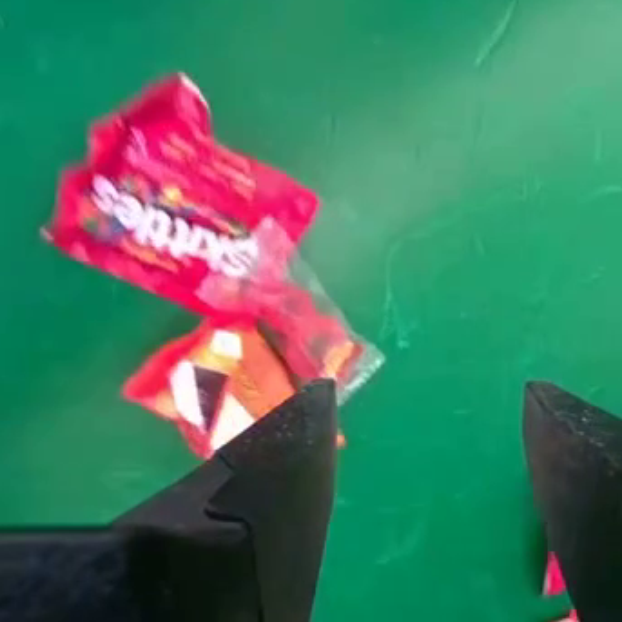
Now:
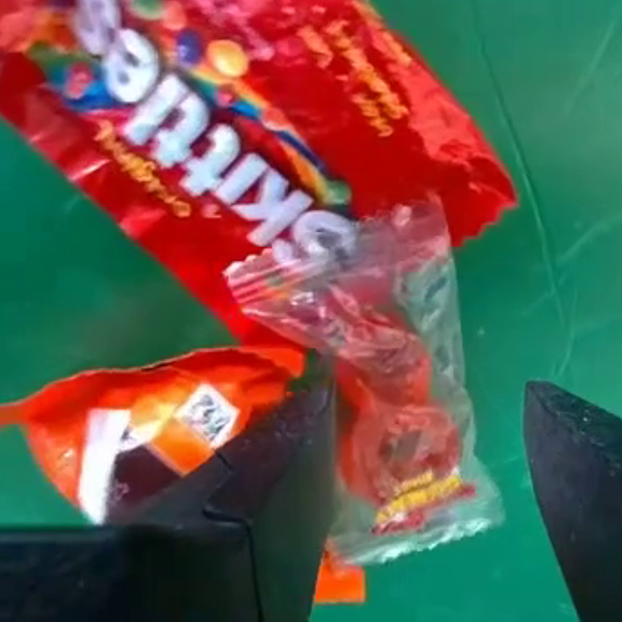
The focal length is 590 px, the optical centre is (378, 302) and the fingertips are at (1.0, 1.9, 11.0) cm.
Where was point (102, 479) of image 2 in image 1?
[191, 394]
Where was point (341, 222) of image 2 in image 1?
[246, 242]
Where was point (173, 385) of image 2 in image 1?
[205, 339]
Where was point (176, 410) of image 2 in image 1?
[212, 349]
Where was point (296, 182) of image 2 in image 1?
[220, 231]
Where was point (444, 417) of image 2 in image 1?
[328, 318]
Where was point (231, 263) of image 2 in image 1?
[203, 284]
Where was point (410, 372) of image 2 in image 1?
[301, 302]
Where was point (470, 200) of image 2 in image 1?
[299, 207]
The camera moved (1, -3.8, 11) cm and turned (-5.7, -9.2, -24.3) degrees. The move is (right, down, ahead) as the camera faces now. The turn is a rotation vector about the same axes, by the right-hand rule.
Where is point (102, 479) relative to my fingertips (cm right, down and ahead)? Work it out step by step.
Match in image 1: (191, 394)
Lens distortion: small
Without the rotation = (191, 394) rotated by (5.7, 9.2, 24.3) degrees = (281, 272)
Parallax in y = 272 − 479 = -207 px
Pixels from centre = 272 − 302 = -30 px
Depth = (focal length × move down − pixels from centre × move ahead) ÷ parallax = (590 × (-3.8) − (-30) × 11) ÷ (-207) = (-2242 − (-330)) ÷ (-207) = -1912 ÷ (-207) = 9.2 cm
Right of the camera = (x − centre x) × depth ÷ focal length = (102 − 378) × 9.2 ÷ 590 = -4.3 cm
Down from the camera = (y − centre y) × depth ÷ focal length = (479 − 302) × 9.2 ÷ 590 = 2.8 cm
From the fingertips = (right, down, depth) − fingertips = (-4.3, 2.8, 9.2) − (1.0, 1.9, 11.0) = (-5.3, 0.9, -1.8) cm
Between the fingers? no
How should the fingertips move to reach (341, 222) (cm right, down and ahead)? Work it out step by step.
Match in image 1: (246, 242)
Lens distortion: small
Without the rotation = (246, 242) rotated by (5.7, 9.2, 24.3) degrees = (387, 156)
Parallax in y = 156 − 222 = -66 px
Pixels from centre = 156 − 302 = -146 px
Depth = (focal length × move down − pixels from centre × move ahead) ÷ parallax = (590 × (-3.8) − (-146) × 11) ÷ (-66) = (-2242 − (-1606)) ÷ (-66) = -636 ÷ (-66) = 9.6 cm
Right of the camera = (x − centre x) × depth ÷ focal length = (341 − 378) × 9.6 ÷ 590 = -0.6 cm
Down from the camera = (y − centre y) × depth ÷ focal length = (222 − 302) × 9.6 ÷ 590 = -1.3 cm
From the fingertips = (right, down, depth) − fingertips = (-0.6, -1.3, 9.6) − (1.0, 1.9, 11.0) = (-1.6, -3.2, -1.4) cm
Between the fingers? no
